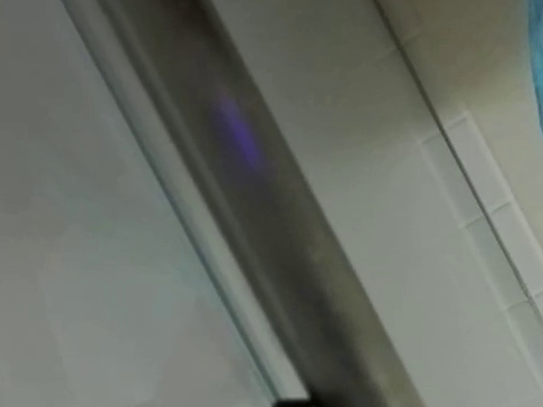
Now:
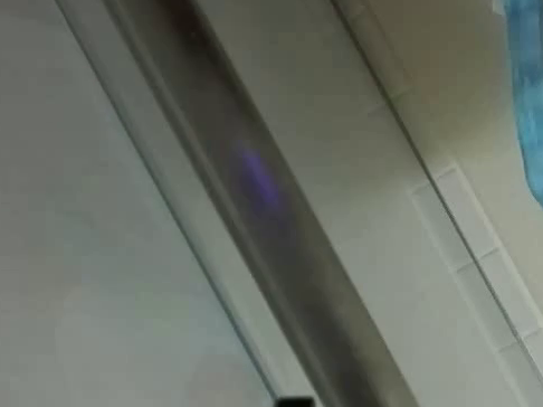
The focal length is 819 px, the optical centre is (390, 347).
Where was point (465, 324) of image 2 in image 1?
[474, 281]
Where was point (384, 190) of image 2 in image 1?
[393, 140]
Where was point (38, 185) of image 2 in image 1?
out of view
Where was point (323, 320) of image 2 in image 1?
[295, 272]
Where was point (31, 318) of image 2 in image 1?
out of view
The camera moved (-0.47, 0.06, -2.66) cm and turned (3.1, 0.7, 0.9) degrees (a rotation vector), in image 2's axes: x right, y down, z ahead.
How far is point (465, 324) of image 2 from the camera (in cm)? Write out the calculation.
Same point in image 1: (474, 281)
Lens distortion: small
With the camera's turn undone = (474, 281) rotated by (-3.1, -0.7, -0.9) degrees = (463, 324)
Parallax in x = 463 − 465 = -2 px, too small to triangulate
Depth by eye ≈ 100.4 cm
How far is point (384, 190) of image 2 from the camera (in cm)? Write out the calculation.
Same point in image 1: (393, 140)
Lens distortion: small
With the camera's turn undone = (393, 140) rotated by (-3.1, -0.7, -0.9) degrees = (380, 187)
Parallax in x = 380 − 384 = -4 px, too small to triangulate
Depth by eye ≈ 98.3 cm
